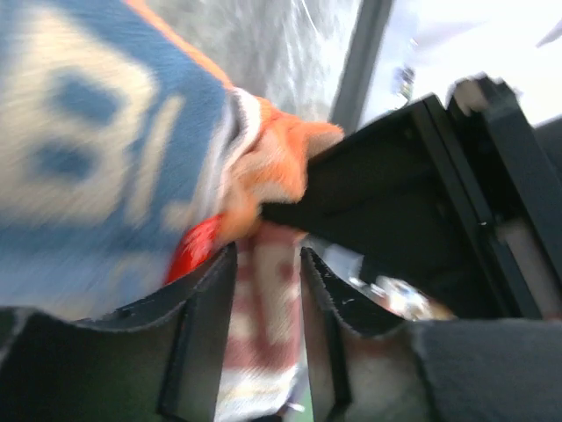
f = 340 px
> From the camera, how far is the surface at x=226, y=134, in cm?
roughly 12.6 cm
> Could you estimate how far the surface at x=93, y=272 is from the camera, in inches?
roughly 3.8 in
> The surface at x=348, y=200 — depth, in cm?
roughly 13.7 cm
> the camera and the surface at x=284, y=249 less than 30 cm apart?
yes
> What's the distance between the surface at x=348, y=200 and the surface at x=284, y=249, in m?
roughly 0.034 m
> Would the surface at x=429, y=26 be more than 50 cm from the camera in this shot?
yes
